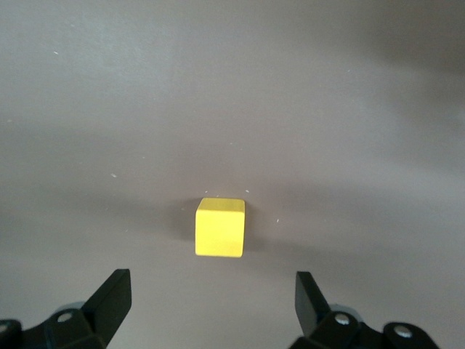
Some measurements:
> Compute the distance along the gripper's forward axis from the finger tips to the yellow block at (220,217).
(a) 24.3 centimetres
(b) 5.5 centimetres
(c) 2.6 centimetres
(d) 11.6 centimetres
(d) 11.6 centimetres
